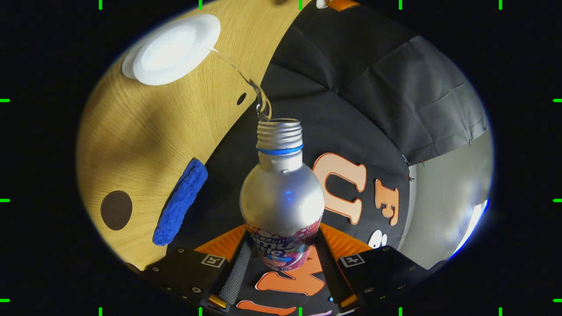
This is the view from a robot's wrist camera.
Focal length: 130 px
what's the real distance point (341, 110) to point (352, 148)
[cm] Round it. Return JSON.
{"result_cm": 17}

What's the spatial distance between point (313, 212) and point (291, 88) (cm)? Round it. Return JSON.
{"result_cm": 54}

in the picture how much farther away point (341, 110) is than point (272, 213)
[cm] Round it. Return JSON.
{"result_cm": 35}

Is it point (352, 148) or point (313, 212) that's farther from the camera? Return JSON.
{"result": "point (352, 148)"}

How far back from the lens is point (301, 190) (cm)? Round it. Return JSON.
{"result_cm": 8}

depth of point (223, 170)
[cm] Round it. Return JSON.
{"result_cm": 42}

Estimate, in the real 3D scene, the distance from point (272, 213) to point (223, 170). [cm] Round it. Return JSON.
{"result_cm": 39}

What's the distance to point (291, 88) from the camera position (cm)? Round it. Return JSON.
{"result_cm": 44}

